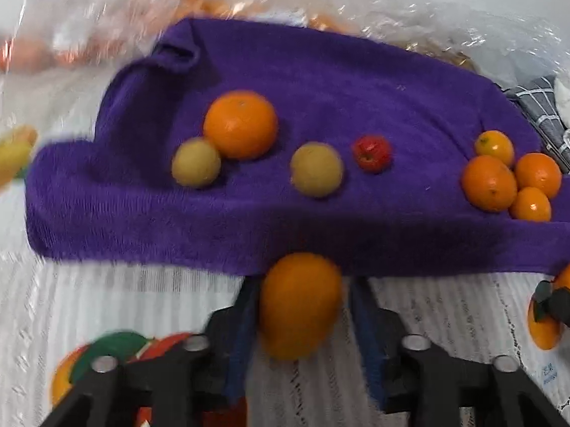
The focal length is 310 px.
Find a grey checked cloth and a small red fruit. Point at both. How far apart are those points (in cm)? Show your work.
Grey checked cloth: pixel (535, 98), depth: about 29.6 cm
Small red fruit: pixel (372, 151), depth: about 17.1 cm
Gap in the image plane: about 27.1 cm
Depth gap = 29.6 - 17.1 = 12.5 cm
Straight-line distance = sqrt(gap in the image plane^2 + depth gap^2) = sqrt(27.1^2 + 12.5^2) = 29.8 cm
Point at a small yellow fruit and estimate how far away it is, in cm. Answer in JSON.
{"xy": [196, 162], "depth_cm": 13.8}
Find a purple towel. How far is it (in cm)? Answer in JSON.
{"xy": [107, 196], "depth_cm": 9.8}
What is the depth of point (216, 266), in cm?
12.5
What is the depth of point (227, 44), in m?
0.231
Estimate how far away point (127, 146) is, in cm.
12.8
